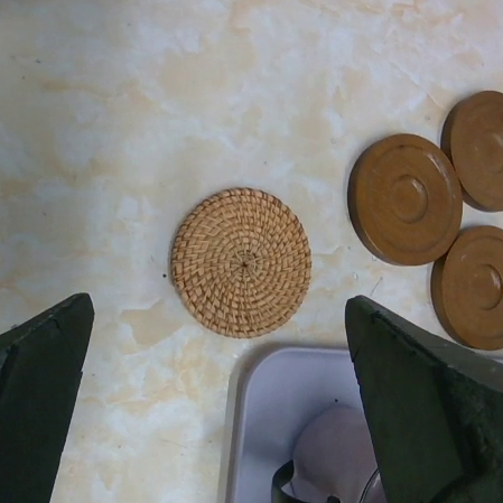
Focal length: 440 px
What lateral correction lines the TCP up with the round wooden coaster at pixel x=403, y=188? Estimate: 15.2 centimetres right.
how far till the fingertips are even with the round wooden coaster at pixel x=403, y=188 About 19.0 centimetres along the axis.
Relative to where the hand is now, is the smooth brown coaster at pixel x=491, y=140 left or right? The answer is right.
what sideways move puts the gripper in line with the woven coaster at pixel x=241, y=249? Best guess: 1.6 centimetres right.
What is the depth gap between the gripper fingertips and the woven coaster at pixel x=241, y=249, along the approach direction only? Approximately 12.1 centimetres.
